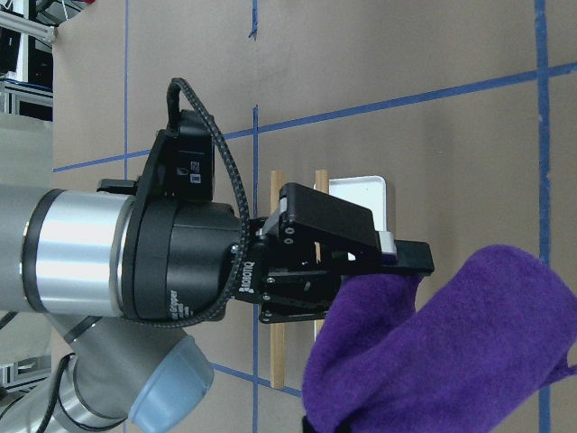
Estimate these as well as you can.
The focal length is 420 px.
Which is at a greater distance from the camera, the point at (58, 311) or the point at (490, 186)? point at (490, 186)
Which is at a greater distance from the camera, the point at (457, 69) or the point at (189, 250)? point at (457, 69)
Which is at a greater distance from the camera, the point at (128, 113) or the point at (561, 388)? point at (128, 113)
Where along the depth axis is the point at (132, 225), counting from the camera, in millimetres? 227
